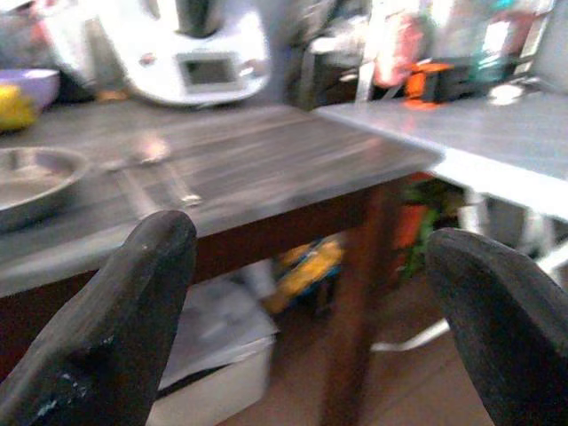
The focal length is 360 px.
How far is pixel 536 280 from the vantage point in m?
0.069

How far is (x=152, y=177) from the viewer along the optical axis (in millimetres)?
392

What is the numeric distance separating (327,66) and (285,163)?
0.572 m

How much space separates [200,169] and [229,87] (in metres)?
0.347

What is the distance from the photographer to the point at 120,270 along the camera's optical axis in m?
0.069

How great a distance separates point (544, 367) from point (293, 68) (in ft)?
3.445

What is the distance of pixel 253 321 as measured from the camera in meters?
0.823

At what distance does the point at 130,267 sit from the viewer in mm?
70

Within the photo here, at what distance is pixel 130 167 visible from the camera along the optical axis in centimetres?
41.3

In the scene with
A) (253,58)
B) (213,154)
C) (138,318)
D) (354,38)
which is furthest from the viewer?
(354,38)

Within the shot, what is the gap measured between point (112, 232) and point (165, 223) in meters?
0.235

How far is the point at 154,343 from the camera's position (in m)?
0.074

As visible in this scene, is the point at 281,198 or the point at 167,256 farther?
the point at 281,198

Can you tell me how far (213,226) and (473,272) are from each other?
28.3 centimetres

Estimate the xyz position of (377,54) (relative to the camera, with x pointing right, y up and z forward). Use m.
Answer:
(0.194, 0.339, 0.779)

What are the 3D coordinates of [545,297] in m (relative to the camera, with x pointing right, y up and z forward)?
(0.046, -0.016, 0.065)

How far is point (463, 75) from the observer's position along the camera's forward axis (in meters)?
0.899

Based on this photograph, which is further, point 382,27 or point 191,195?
point 382,27

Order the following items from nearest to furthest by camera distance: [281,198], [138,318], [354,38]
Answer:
[138,318]
[281,198]
[354,38]

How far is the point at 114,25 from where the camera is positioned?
0.645 metres

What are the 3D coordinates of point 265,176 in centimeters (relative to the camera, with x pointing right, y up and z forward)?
(-2.5, 3.9, 40.3)

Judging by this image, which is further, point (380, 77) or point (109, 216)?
point (380, 77)

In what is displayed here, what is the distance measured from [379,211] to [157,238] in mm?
452
